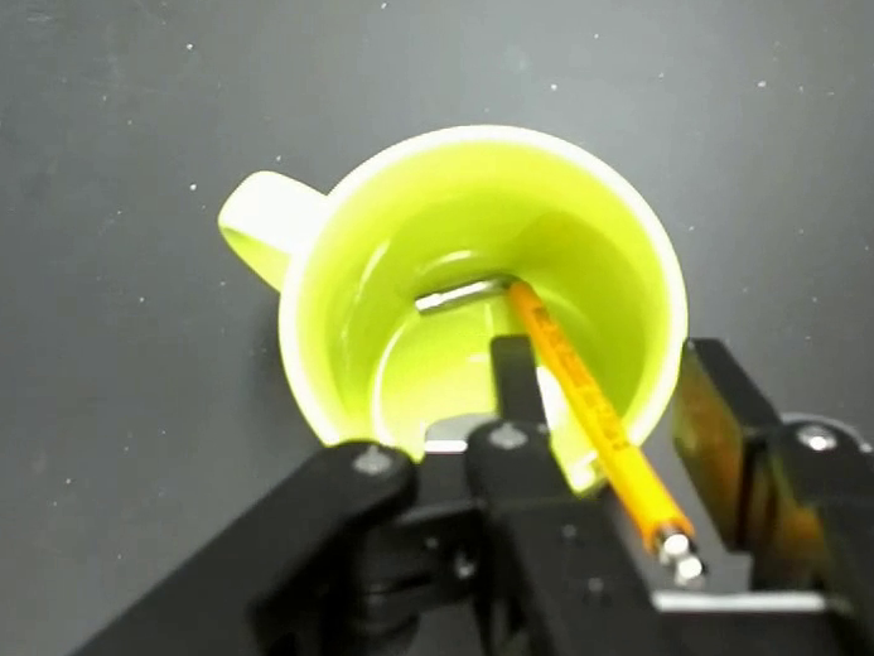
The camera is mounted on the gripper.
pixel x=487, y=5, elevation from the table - 0 millimeters
